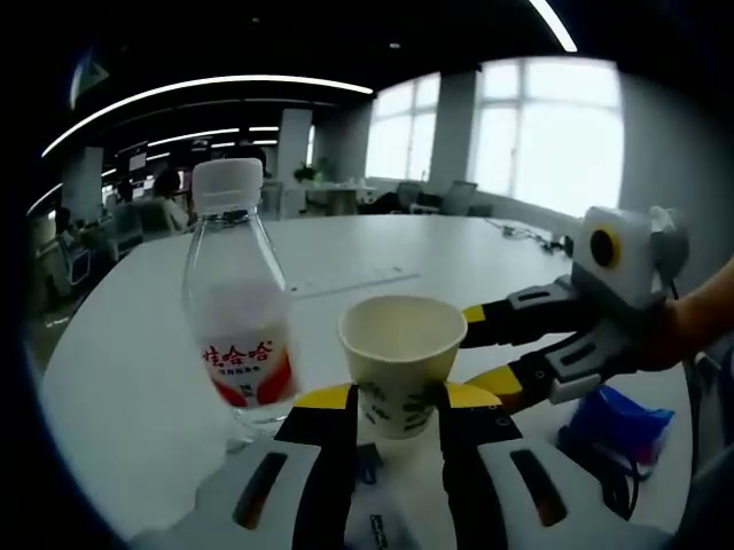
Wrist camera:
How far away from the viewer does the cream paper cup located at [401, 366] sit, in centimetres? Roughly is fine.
The depth is 10 cm.
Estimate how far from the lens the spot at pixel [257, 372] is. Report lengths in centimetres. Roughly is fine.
About 9 cm.
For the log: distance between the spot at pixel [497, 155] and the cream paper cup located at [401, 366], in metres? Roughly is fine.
Looks like 2.79 m.
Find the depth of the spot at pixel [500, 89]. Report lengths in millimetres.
1864 mm, roughly.
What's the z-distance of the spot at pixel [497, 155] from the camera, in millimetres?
About 2208 mm.
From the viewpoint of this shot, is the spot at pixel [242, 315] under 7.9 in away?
Yes.
